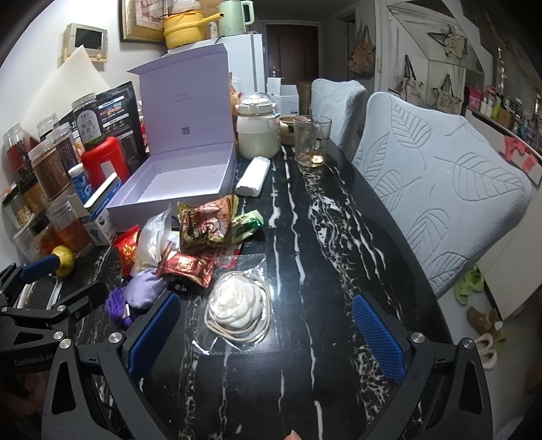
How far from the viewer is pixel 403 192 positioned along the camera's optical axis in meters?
0.35

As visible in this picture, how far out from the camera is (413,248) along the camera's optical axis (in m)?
0.31

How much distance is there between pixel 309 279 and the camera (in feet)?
0.81

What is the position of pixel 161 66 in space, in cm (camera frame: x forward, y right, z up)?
(31.9, -24.1, 37.8)

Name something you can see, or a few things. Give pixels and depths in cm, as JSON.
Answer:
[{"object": "bagged white flower", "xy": [237, 305], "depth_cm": 20.9}, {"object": "black marble table", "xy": [339, 237], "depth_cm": 29.5}]

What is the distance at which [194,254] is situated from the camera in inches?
10.61

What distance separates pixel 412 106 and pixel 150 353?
574 mm

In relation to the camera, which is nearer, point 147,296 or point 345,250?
point 147,296

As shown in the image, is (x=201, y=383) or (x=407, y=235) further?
(x=407, y=235)

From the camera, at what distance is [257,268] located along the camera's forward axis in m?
0.26

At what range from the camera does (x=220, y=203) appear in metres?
0.27

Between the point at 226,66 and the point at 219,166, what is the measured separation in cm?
24.3

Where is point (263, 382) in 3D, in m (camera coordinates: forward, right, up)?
(0.160, -0.003, -0.145)

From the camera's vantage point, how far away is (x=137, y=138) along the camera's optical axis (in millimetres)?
427

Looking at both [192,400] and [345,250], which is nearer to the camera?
[192,400]

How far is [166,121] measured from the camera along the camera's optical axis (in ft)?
1.32

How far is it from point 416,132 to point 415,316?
0.36 m

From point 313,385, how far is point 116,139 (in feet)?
1.77
